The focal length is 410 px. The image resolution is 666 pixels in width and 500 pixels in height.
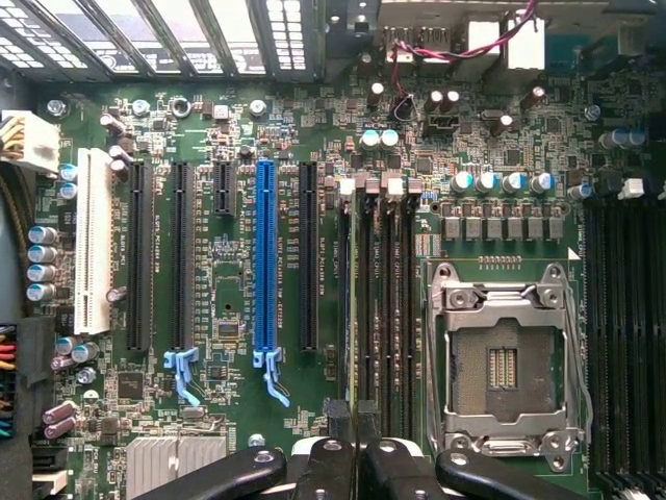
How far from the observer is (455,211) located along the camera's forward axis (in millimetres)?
208

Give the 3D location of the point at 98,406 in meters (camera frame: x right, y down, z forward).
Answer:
(-0.116, 0.075, 0.200)

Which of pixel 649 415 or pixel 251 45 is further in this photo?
pixel 649 415

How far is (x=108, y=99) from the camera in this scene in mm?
207

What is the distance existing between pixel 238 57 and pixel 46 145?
102 mm

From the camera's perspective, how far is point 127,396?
0.20 meters

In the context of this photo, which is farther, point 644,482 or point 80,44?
point 644,482

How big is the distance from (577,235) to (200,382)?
8.08 inches

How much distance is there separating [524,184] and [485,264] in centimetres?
4.6

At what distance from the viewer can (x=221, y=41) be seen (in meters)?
0.17

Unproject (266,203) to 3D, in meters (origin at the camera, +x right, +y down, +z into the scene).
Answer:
(-0.032, -0.025, 0.199)

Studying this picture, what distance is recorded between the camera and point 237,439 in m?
0.20

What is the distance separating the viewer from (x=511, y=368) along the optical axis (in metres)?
0.20

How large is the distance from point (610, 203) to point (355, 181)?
12.7cm

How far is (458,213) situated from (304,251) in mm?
80

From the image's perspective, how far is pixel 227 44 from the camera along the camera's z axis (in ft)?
0.57

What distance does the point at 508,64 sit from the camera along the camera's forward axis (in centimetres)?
18.2

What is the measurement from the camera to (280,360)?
203 millimetres

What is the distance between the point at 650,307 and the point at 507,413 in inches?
3.59

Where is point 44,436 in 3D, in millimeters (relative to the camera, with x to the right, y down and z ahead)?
(-140, 88, 196)
